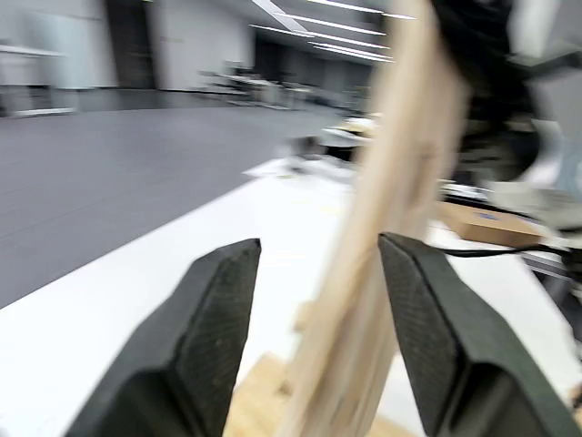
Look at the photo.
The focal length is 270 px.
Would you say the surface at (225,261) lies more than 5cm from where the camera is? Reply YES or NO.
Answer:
YES
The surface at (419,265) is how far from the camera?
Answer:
Depth: 6.8cm.
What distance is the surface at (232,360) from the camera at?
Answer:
7.5cm, roughly.
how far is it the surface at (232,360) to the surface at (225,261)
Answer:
Looks like 2.7cm.
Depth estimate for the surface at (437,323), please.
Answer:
It's about 5.9cm away.
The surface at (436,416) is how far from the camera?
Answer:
It's 6.2cm away.
